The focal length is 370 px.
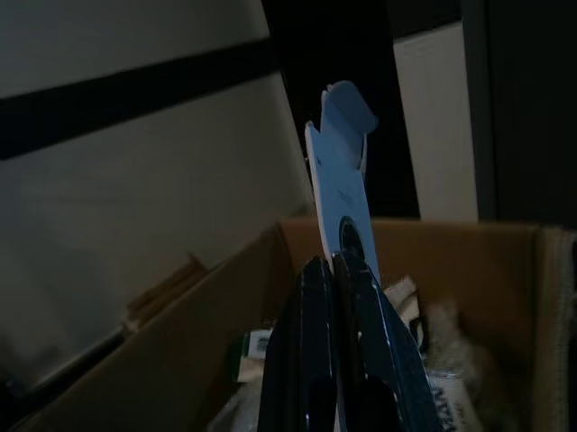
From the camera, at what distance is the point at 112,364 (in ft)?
0.972

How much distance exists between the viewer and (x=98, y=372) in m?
0.289

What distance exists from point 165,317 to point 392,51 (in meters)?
0.724

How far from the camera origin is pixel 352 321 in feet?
0.245

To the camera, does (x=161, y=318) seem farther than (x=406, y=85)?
No

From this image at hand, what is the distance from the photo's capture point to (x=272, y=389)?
0.067m

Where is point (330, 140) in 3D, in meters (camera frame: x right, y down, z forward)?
(0.016, -0.031, 0.151)

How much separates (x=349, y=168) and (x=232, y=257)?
0.812 ft

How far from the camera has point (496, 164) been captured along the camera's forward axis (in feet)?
2.905

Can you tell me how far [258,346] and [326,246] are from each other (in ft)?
0.797

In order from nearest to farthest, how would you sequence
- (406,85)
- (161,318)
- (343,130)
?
(343,130) < (161,318) < (406,85)

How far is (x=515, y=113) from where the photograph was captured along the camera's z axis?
0.833 meters

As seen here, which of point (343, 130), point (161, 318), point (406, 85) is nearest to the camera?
point (343, 130)

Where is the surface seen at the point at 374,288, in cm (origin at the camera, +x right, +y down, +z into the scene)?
(1.9, 1.6, 8.3)

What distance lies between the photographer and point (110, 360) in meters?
0.297

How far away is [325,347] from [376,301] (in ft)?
0.054

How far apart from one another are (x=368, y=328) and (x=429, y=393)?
0.63 inches

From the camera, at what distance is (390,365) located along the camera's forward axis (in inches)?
2.56

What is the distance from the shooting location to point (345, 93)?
0.165m

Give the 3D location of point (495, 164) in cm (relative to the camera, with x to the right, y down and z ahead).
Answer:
(49.3, -12.4, 88.6)

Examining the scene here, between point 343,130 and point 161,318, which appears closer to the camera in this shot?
point 343,130

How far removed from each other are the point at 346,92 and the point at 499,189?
0.885 metres

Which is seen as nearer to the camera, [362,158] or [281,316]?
[281,316]
